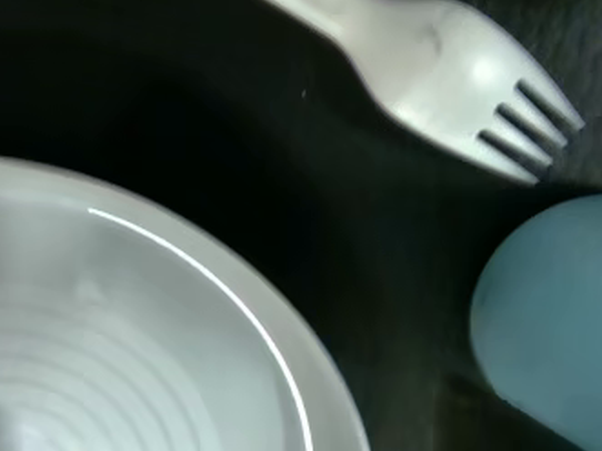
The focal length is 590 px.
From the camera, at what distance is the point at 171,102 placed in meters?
0.135

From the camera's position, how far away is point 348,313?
157mm

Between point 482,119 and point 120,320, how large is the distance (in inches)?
3.91

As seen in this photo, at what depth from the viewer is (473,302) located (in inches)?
6.21

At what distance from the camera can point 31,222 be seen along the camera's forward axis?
0.139m

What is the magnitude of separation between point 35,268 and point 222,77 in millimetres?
67

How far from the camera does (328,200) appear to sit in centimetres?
14.7

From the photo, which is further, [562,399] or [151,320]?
[151,320]

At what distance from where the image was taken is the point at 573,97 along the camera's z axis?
14.7 centimetres

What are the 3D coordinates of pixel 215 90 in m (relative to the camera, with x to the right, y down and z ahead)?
(-0.020, -0.032, 0.135)

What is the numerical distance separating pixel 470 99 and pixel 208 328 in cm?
8.3

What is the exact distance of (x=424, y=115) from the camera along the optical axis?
13.3 centimetres

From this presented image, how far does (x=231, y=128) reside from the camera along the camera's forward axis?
0.138 meters

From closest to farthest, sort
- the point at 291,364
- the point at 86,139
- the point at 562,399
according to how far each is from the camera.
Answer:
1. the point at 562,399
2. the point at 86,139
3. the point at 291,364

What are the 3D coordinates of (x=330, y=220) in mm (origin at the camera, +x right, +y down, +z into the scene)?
(7, -1, 149)

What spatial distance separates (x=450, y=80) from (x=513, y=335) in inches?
2.17

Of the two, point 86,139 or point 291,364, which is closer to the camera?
point 86,139

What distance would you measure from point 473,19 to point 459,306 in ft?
0.233

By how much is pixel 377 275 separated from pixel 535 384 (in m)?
0.044

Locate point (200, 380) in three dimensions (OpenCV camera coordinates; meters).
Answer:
(-0.027, 0.042, 0.158)

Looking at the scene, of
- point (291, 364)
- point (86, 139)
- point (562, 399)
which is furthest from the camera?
point (291, 364)

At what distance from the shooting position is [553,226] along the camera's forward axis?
14.0 cm
